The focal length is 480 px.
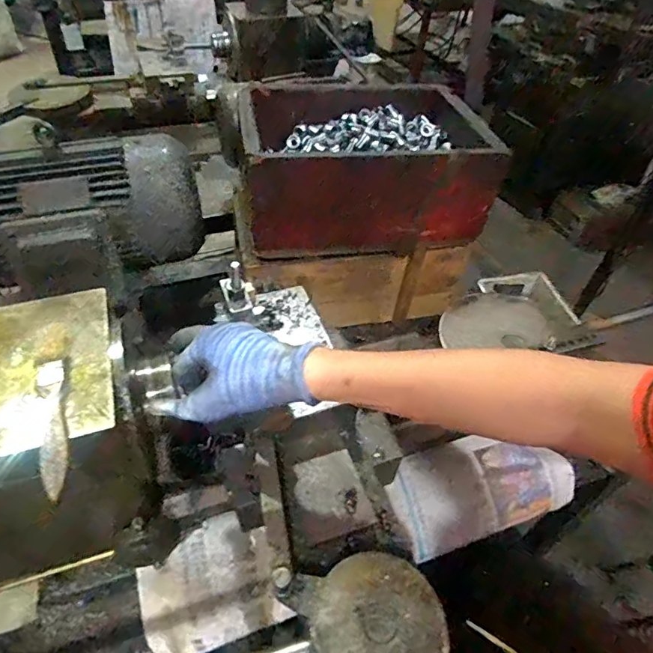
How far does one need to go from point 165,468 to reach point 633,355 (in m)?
0.69

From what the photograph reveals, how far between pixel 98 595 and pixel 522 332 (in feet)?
1.97

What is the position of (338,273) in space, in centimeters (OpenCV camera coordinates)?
(1.8, -8.1, 71.7)

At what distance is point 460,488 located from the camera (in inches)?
24.61

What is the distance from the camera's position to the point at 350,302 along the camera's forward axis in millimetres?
761

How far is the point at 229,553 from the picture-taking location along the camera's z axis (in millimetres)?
545

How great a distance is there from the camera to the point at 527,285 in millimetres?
892

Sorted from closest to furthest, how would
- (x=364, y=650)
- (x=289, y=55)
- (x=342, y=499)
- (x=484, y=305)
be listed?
(x=364, y=650) → (x=342, y=499) → (x=484, y=305) → (x=289, y=55)

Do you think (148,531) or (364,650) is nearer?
(364,650)

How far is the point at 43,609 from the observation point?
1.689 feet

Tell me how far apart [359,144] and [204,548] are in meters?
0.58

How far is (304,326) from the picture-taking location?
0.55m

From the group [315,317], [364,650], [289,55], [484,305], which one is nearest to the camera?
[364,650]

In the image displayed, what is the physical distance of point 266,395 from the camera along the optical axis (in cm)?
36.8

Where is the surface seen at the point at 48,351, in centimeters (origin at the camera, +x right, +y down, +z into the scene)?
(-22.0, 2.0, 36.5)

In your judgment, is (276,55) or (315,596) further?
(276,55)

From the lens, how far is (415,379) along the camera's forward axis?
1.195 ft

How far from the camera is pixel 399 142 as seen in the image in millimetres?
721

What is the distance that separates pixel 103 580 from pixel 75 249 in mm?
386

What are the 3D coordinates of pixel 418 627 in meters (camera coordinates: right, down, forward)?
(0.070, 0.232, 0.390)

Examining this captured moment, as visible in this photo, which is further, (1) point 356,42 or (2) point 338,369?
(1) point 356,42

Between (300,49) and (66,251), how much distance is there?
898 millimetres

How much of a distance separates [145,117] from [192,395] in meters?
1.01
